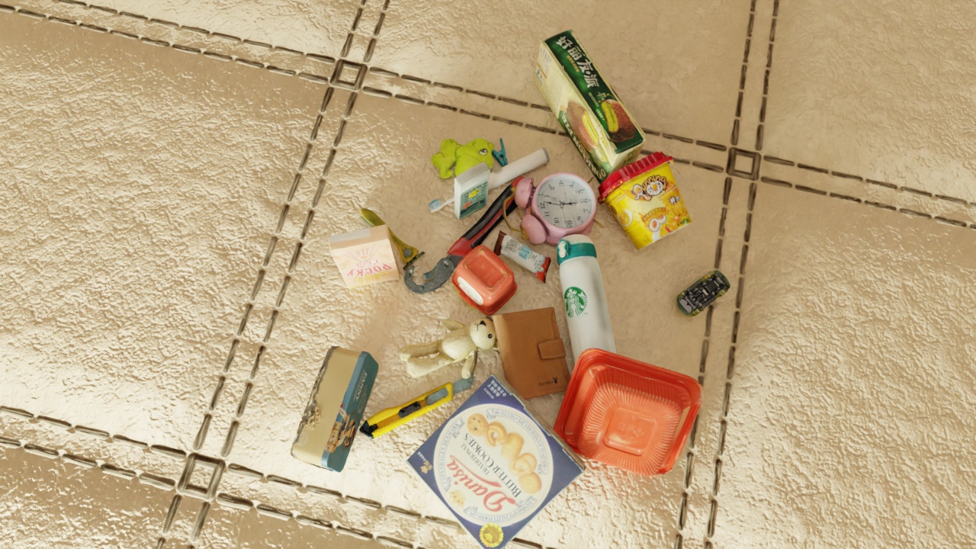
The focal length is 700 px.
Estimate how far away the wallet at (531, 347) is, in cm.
104.7
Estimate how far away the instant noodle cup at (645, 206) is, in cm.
111.8
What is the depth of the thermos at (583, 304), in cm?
107.3
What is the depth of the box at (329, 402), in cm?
100.4
